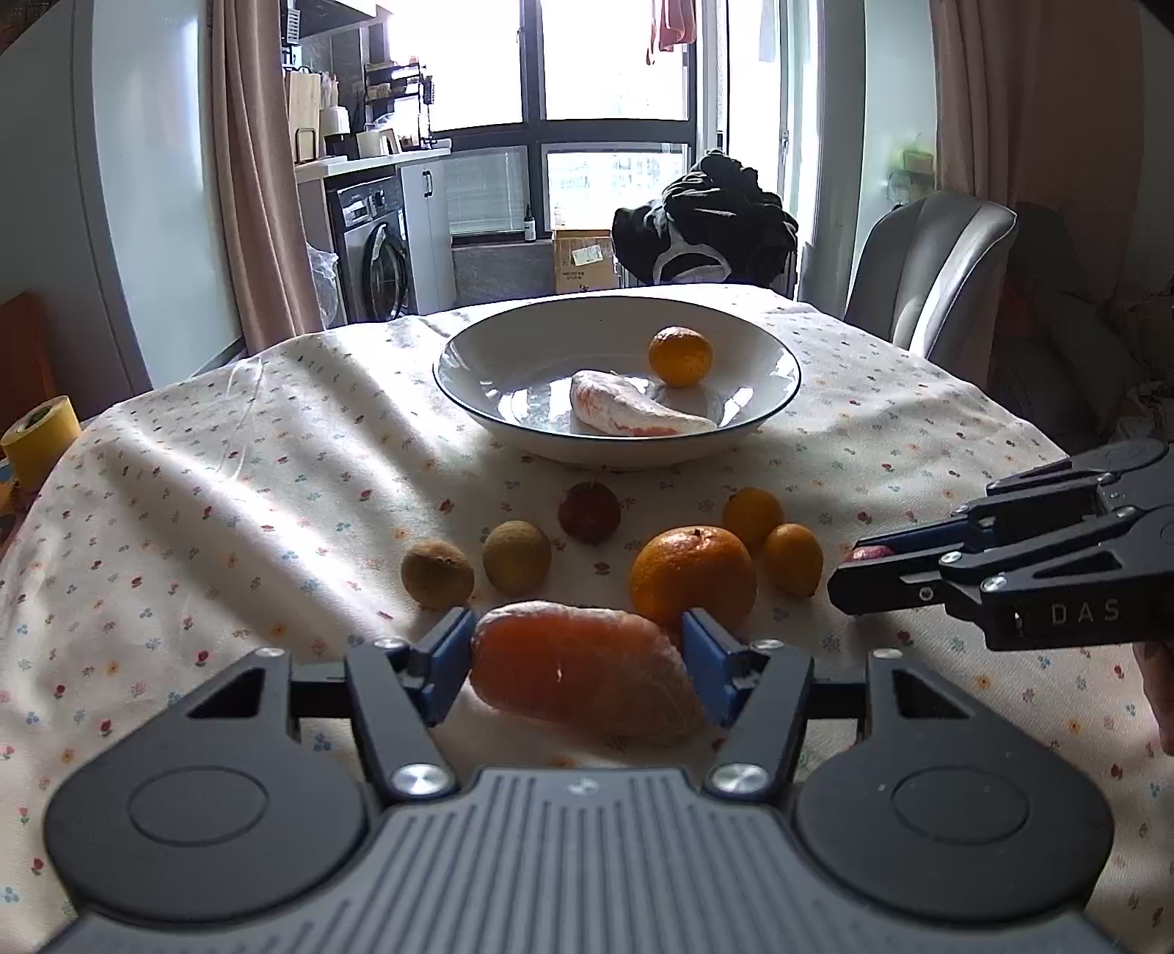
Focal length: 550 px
in the frame, does the orange @ (687,568) sit left or right of the white plate @ (507,369)?
Answer: Right.
To get the orange @ (687,568) onto the white plate @ (507,369), is the required image direction down or up?
Answer: Up.
Which is true of the white plate @ (507,369) compared with the dark red fruit @ (588,511): it is farther from the camera, or it is closer to the camera?
Answer: Farther.
